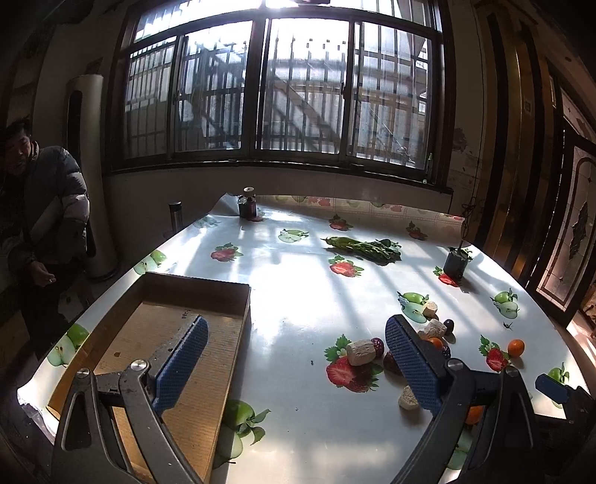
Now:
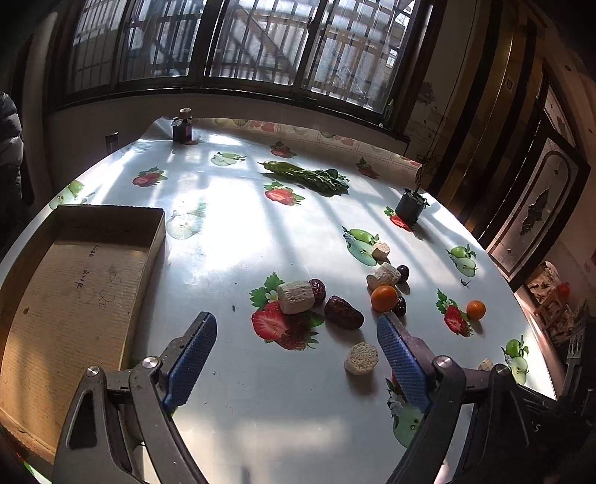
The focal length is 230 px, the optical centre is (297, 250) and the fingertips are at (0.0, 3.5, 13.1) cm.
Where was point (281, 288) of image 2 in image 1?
[349, 346]
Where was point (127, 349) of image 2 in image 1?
[228, 391]
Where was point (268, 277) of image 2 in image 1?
[338, 338]
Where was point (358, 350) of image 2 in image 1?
[409, 389]
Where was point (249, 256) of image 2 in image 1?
[320, 321]
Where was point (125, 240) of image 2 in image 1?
[214, 307]
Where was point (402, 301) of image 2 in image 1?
[447, 349]
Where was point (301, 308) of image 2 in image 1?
[365, 360]
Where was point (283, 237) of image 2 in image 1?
[348, 305]
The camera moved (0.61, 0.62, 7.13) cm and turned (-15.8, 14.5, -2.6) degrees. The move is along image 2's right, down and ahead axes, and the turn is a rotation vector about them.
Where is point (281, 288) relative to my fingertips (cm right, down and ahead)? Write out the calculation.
Match in image 1: (349, 346)
Lens distortion: too large to triangulate
Depth ≈ 21.9 cm
Right of the camera = (x - centre x) × depth / focal length = (281 - 297) × 21.9 / 230 = -1.5 cm
Down from the camera = (y - centre y) × depth / focal length = (288 - 250) × 21.9 / 230 = 3.6 cm
From the fingertips = (right, down, depth) - fingertips = (-1.5, 3.6, 21.9) - (0.0, 3.5, 13.1) = (-1.5, 0.1, 8.8) cm
If I closed now, would that point be between the fingertips? no
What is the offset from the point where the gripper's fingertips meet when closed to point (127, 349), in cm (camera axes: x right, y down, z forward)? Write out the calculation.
Match in image 1: (228, 391)
Lens distortion: too large to triangulate
Depth ≈ 13.1 cm
Right of the camera ≈ -13.3 cm
Down from the camera ≈ 7.7 cm
From the fingertips = (right, down, depth) - fingertips = (-13.3, 7.7, 13.1) - (0.0, 3.5, 13.1) = (-13.3, 4.2, 0.0) cm
If I closed now, would that point be between the fingertips? no
